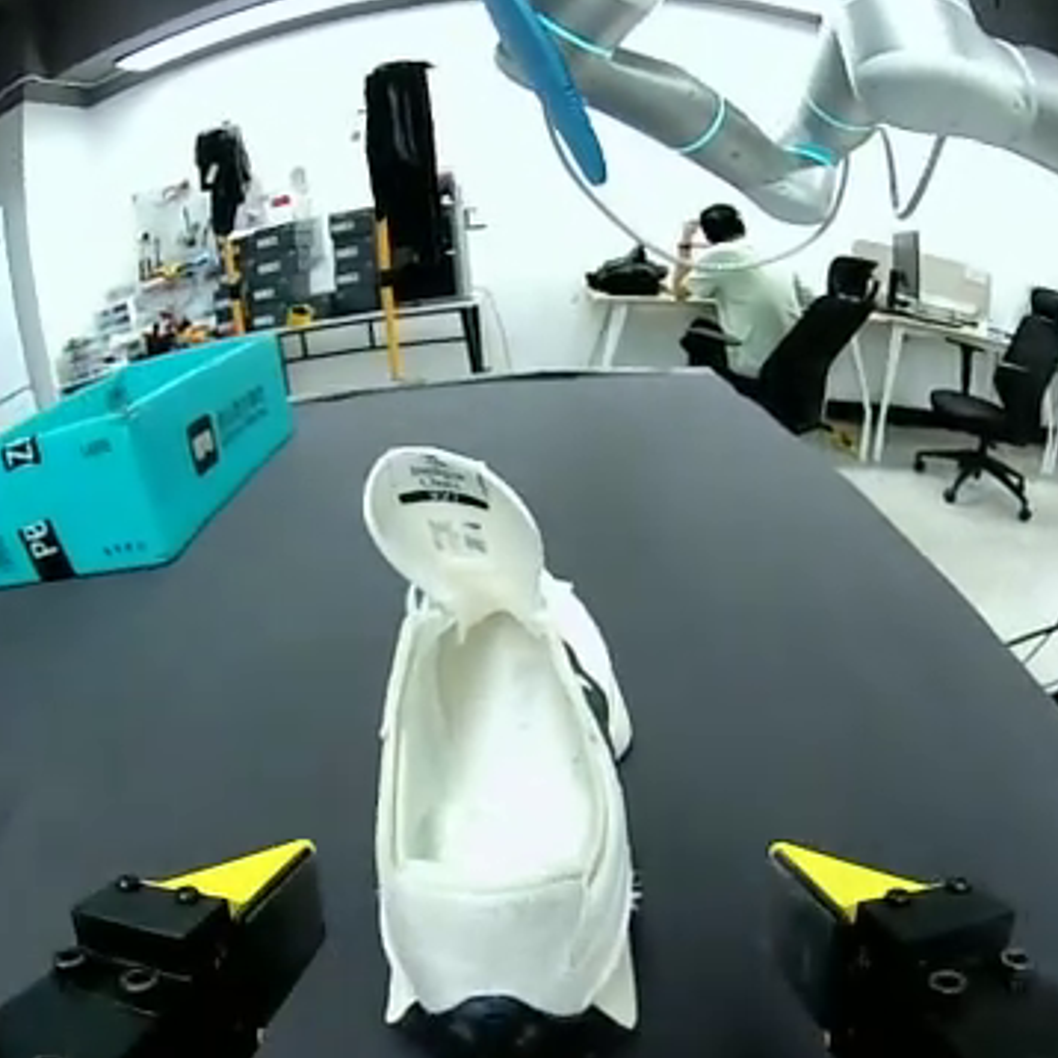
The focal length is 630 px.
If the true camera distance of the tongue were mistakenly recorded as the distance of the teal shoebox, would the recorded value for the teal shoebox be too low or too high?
too low
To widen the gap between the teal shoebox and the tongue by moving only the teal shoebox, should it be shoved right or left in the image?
left
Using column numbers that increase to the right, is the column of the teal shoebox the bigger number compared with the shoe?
no
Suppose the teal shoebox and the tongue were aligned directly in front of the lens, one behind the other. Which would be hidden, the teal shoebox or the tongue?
the teal shoebox
